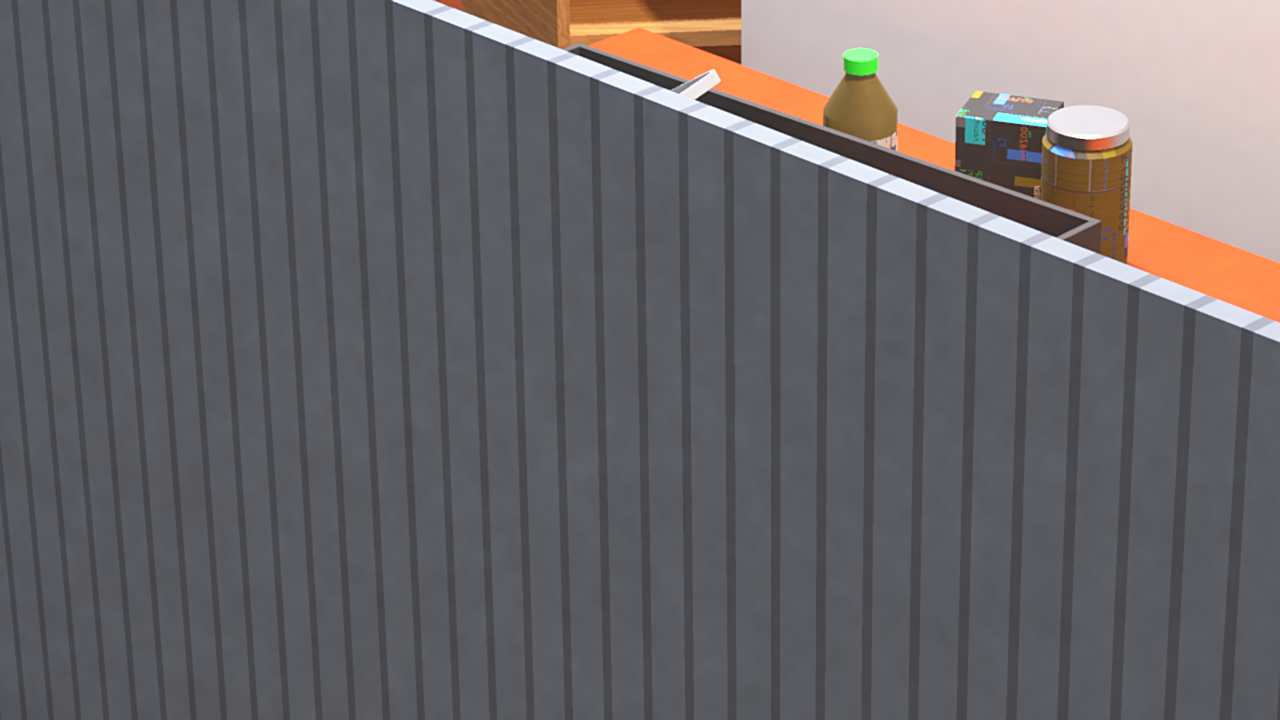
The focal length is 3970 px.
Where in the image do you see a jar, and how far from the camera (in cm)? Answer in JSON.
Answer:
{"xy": [1091, 170], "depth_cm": 337.4}

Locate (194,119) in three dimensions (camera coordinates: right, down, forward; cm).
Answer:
(-33.9, -18.3, 302.6)

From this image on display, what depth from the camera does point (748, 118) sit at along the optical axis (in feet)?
11.455

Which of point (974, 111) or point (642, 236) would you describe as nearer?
point (642, 236)

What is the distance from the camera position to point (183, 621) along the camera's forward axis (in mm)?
3270

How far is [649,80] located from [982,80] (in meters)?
0.452

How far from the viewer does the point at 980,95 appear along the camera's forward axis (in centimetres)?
349.7

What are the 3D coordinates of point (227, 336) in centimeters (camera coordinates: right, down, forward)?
(-32.0, -1.8, 308.7)

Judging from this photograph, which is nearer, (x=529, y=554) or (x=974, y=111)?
(x=529, y=554)

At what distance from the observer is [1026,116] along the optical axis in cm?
345.2

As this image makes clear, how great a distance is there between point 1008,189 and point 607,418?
0.663 meters

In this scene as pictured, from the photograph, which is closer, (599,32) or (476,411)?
(476,411)

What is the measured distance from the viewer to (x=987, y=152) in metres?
3.461

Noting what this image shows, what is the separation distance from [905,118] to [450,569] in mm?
1161

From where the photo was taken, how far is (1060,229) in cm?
327.4

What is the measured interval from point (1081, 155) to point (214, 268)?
0.772 meters

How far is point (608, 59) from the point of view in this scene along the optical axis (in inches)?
141.52

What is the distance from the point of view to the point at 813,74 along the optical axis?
4.055 metres
